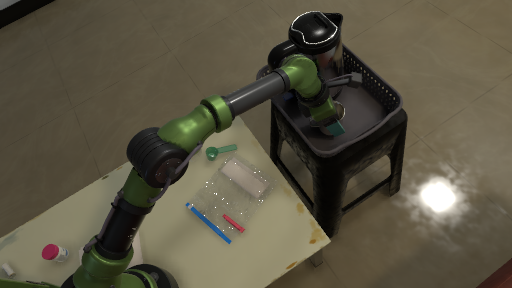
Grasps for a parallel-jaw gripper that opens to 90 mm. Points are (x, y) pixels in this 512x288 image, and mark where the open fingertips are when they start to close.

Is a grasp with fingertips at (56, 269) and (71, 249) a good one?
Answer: No

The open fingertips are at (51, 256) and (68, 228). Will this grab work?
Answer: No

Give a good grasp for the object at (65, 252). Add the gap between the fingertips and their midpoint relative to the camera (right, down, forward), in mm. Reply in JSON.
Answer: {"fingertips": [[51, 265], [62, 242]], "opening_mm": 59, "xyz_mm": [-521, 288, 858]}

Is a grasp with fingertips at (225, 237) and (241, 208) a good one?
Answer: No

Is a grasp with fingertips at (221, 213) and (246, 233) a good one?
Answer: Yes

